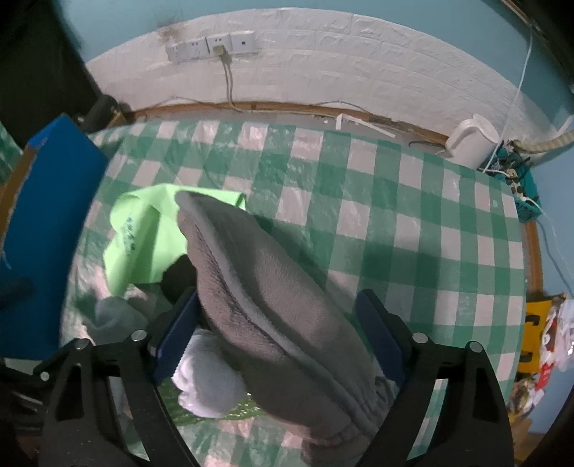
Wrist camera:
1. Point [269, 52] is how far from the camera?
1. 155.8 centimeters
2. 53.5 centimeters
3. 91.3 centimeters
2
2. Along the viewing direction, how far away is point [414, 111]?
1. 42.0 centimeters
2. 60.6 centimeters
2
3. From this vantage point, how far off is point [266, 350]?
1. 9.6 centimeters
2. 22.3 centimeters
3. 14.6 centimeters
1
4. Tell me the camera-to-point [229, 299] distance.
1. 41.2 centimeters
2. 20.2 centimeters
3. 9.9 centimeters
3
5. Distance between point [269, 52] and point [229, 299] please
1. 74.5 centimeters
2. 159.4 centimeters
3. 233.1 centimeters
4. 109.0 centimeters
1
